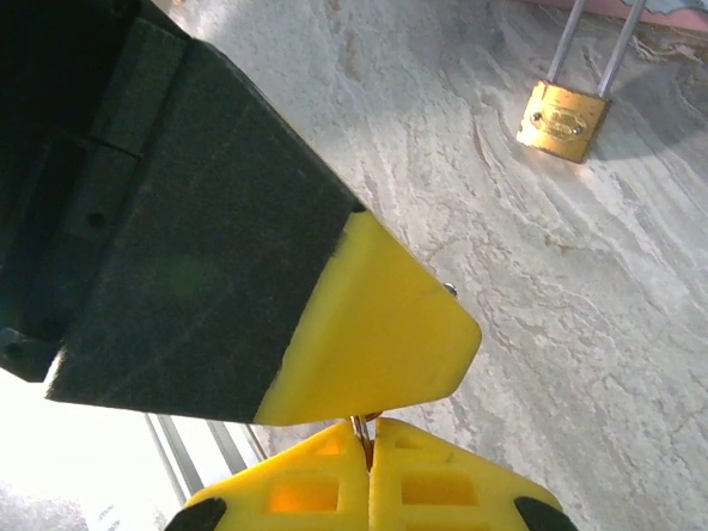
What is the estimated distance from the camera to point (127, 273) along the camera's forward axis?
0.061 meters

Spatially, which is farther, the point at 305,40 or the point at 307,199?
the point at 305,40

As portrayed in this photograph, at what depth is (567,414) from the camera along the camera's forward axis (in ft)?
0.572

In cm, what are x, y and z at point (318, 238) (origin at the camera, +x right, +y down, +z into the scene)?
(-0.5, -0.4, 6.6)

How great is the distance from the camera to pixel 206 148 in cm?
6.2

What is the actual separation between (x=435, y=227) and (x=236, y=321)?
16.4 centimetres

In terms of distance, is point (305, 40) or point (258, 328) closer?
point (258, 328)

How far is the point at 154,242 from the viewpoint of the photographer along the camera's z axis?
61mm

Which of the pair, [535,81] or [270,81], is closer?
[535,81]

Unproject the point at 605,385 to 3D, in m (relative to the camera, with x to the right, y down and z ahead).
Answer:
(0.094, 0.045, 0.170)

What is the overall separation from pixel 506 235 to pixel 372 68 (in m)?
0.123

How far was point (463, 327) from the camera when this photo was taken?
82 mm

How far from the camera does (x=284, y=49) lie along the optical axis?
292 millimetres

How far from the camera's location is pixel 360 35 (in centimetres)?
26.5

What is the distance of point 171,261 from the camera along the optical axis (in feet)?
0.203

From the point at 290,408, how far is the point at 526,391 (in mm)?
141
